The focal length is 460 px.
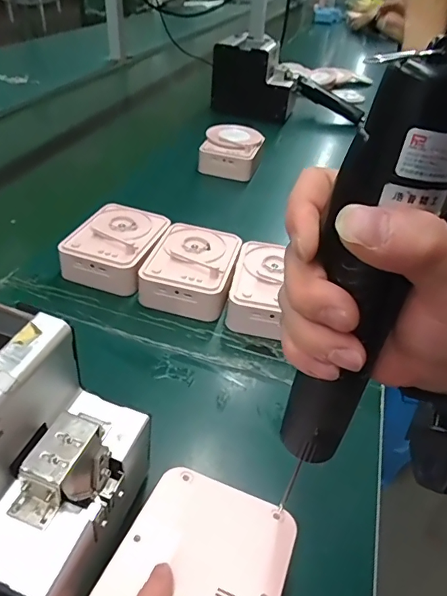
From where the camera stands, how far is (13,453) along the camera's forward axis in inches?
11.14

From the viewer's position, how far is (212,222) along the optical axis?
0.76 metres

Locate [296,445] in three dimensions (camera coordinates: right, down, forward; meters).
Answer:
(0.040, 0.081, 0.250)

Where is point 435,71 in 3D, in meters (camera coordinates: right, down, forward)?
(0.067, -0.072, 0.145)

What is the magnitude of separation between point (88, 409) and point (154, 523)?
0.284 feet

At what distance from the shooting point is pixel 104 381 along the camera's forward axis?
436mm

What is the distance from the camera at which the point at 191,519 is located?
0.30 metres

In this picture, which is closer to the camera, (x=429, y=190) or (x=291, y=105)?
(x=429, y=190)

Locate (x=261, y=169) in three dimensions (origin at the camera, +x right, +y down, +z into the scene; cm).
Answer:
(6.9, -23.0, 82.0)

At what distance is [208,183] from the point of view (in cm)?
79.4

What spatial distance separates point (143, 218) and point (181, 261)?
10.6 centimetres

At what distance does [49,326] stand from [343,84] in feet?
4.18

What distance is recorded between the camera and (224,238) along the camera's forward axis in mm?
568

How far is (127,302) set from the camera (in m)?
0.52

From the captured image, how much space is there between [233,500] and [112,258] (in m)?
0.30

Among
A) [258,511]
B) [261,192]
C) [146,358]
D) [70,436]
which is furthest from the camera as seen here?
[261,192]

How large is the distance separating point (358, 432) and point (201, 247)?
0.901ft

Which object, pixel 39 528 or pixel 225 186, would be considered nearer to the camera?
pixel 39 528

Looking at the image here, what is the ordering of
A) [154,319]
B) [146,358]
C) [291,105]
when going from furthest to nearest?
[291,105] → [154,319] → [146,358]

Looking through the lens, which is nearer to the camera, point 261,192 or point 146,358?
point 146,358

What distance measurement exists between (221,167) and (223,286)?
0.36m

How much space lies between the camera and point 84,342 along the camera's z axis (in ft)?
1.55

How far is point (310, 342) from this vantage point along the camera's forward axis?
201 mm
